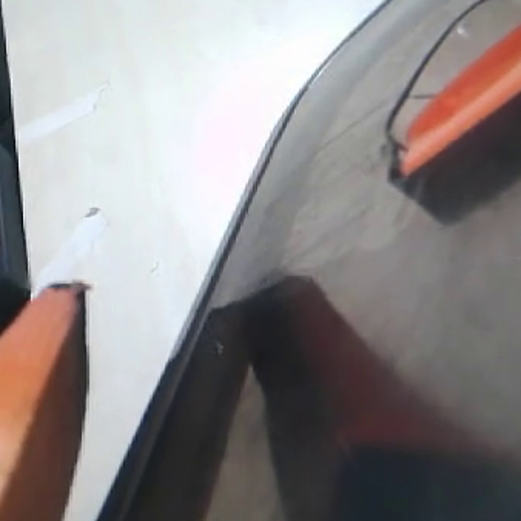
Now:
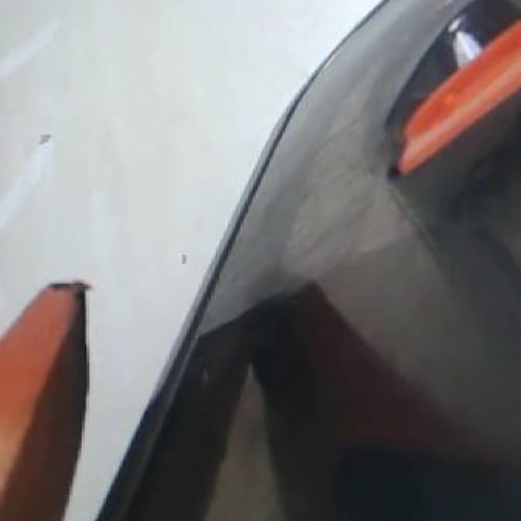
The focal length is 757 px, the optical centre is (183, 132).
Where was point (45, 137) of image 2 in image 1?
[92, 210]
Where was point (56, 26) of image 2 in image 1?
[95, 98]
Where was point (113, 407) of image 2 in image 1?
on the gripper
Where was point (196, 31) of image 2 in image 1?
[265, 125]
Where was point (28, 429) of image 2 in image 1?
on the gripper
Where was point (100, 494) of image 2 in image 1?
on the gripper
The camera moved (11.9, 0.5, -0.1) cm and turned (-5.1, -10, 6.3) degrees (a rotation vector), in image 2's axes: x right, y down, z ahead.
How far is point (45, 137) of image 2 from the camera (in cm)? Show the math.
Match in image 1: (92, 210)
Lens distortion: small
Corrected for the turn = (92, 210) rotated by (5.1, 10, -6.3) degrees = (230, 144)
Parallax in x = 230 − 45 = 185 px
Pixels from centre = 230 − 183 = 47 px
Depth = (focal length × move right − pixels from centre × move ahead) / parallax = (757 × 11.9 − 47 × (-0.1)) / 185 = (9008.3 − (-4.7)) / 185 = 9013 / 185 = 48.7 cm
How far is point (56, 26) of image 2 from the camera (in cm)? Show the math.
Match in image 1: (95, 98)
Lens distortion: small
Corrected for the turn = (95, 98) rotated by (5.1, 10, -6.3) degrees = (220, 33)
Parallax in x = 220 − 56 = 164 px
Pixels from centre = 220 − 183 = 37 px
Depth = (focal length × move right − pixels from centre × move ahead) / parallax = (757 × 11.9 − 37 × (-0.1)) / 164 = (9008.3 − (-3.7)) / 164 = 9012 / 164 = 55.0 cm
